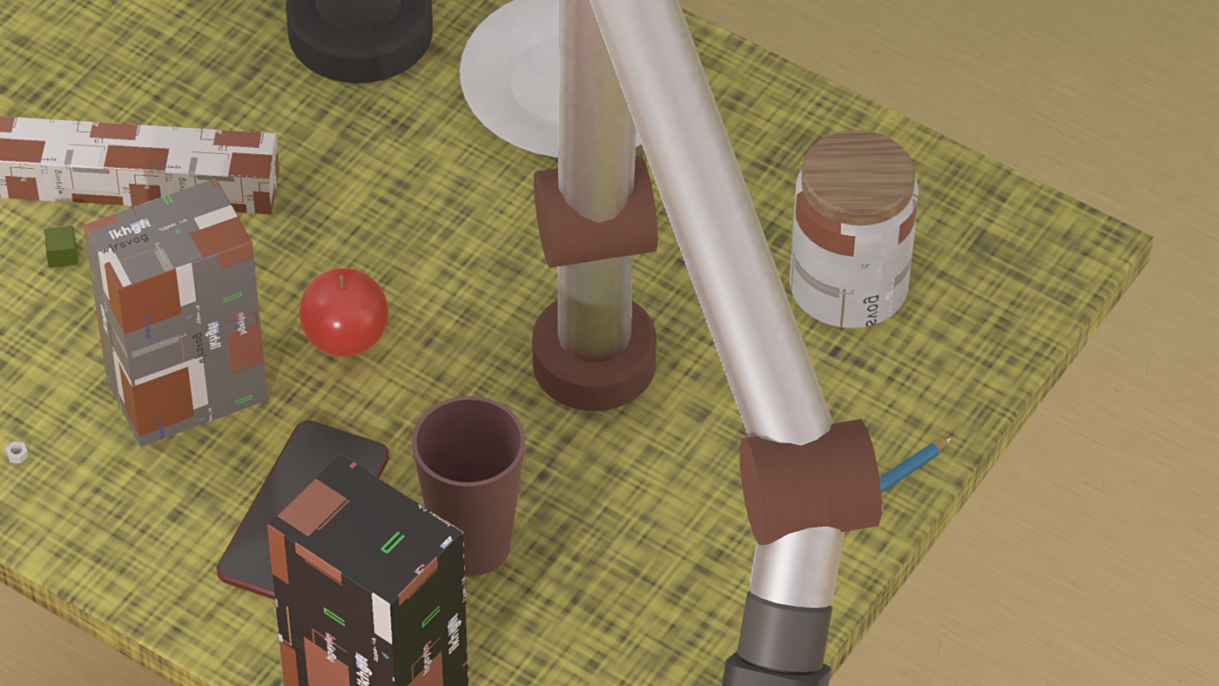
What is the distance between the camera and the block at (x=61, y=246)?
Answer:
8.9 ft
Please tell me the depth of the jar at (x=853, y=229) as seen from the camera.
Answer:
8.6 ft
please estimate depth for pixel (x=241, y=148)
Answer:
9.0 ft
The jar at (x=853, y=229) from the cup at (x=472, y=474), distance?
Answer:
1.0 ft
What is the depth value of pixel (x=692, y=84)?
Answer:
7.5 ft
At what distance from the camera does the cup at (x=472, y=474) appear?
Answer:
8.4 ft
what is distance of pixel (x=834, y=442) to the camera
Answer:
7.4 ft
